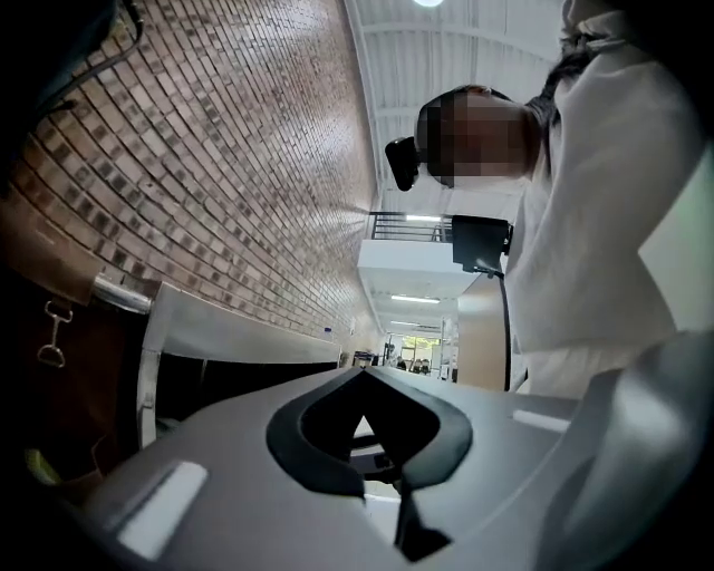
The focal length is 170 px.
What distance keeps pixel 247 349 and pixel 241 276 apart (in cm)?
64.1

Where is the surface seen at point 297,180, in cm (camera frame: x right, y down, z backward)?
(-44.8, -75.2, -106.3)

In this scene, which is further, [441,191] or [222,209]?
[441,191]

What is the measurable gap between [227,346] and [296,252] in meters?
1.05

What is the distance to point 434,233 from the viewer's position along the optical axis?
10.242ft

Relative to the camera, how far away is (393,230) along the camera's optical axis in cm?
339.4

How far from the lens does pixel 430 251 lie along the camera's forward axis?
270.9cm

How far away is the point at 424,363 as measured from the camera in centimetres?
463.5

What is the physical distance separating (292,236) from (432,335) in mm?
4870

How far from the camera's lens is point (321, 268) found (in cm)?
159.8

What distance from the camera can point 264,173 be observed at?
0.77 meters

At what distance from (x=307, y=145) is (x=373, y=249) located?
80.44 inches

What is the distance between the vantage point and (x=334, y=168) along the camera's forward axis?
1598 mm

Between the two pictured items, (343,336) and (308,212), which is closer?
(308,212)

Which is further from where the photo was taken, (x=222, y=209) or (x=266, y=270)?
(x=266, y=270)

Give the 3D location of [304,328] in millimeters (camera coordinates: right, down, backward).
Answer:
(-470, 380, -1365)

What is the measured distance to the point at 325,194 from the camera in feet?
4.91

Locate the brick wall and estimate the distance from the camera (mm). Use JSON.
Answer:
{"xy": [224, 167], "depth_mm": 535}
